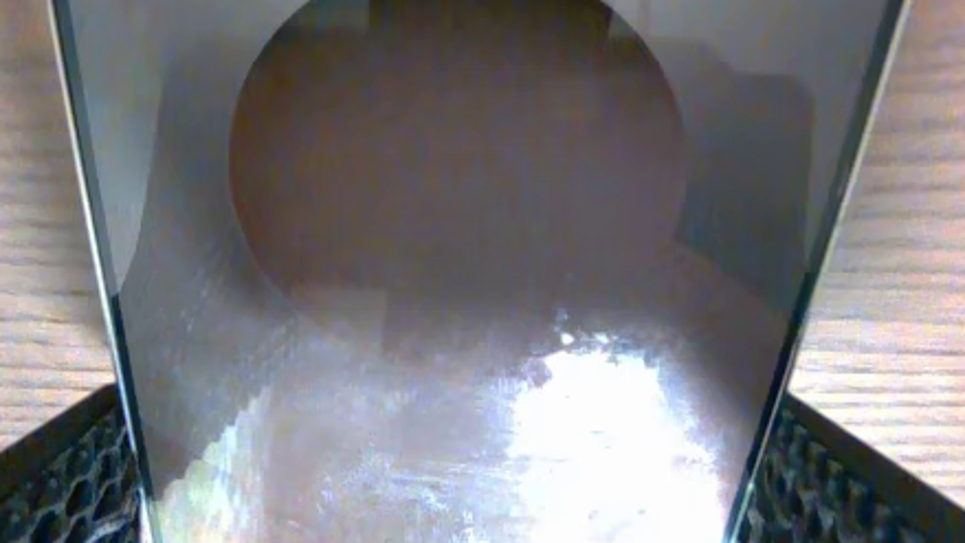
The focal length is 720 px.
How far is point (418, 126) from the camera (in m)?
0.075
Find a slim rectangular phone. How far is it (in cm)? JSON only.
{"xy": [475, 20], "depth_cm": 7.2}
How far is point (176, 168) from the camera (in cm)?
7.6
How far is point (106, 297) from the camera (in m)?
0.083
